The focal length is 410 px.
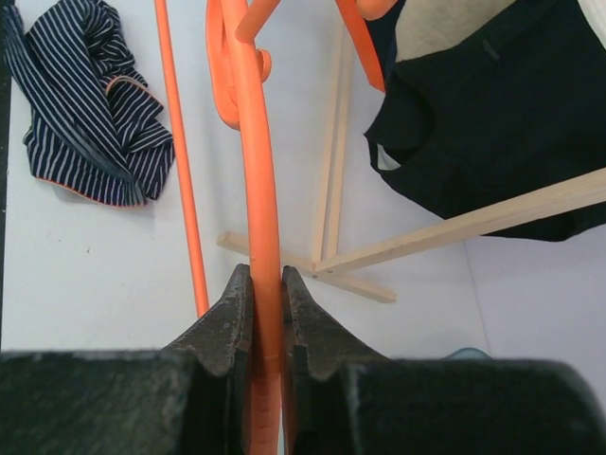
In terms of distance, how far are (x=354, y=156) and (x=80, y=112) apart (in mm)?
391

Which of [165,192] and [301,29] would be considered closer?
[165,192]

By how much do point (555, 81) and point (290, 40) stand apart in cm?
44.8

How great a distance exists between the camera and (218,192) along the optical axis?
0.476m

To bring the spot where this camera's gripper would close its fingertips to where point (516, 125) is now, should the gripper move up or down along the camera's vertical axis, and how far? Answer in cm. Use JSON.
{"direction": "up", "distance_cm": 8.8}

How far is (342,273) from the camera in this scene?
0.536m

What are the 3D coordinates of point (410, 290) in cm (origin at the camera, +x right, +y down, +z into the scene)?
(16.0, 9.5, 62.5)

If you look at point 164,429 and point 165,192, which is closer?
point 164,429

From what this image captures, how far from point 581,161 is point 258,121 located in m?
0.284

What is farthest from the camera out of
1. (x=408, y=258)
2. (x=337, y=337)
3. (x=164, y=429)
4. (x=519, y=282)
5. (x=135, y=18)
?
(x=519, y=282)

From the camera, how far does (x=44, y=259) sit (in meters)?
0.352

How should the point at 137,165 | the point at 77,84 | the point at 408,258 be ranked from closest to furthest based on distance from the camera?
1. the point at 77,84
2. the point at 137,165
3. the point at 408,258

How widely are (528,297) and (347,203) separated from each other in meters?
0.351

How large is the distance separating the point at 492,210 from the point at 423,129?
0.086 meters

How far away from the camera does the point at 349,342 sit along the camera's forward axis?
82mm

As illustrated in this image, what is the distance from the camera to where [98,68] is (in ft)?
1.280

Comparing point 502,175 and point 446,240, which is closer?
point 502,175

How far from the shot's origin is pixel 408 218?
67.1 cm

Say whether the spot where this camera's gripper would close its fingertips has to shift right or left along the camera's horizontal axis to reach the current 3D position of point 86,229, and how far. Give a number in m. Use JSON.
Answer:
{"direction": "left", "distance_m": 0.197}

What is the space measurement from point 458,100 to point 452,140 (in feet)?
0.125

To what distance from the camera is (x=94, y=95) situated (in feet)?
1.248

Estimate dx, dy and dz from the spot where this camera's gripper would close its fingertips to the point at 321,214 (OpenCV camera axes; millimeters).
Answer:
(36, -34, 408)

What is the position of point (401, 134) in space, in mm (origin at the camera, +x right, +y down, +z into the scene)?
(78, -74, 332)

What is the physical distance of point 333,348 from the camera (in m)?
0.078

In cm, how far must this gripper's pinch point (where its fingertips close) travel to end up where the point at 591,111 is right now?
25.2

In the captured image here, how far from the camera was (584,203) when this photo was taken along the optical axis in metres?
0.298

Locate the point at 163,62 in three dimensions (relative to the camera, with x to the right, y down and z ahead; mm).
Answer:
(-164, -194, 467)
